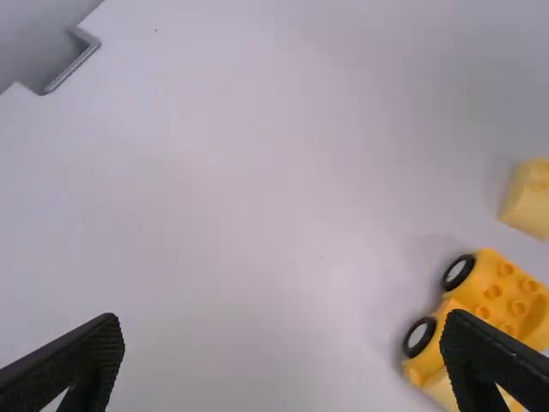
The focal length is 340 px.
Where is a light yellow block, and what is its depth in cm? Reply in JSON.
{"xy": [525, 212], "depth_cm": 22.2}
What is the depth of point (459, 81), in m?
0.27
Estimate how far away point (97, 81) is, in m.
0.26
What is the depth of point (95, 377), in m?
0.08
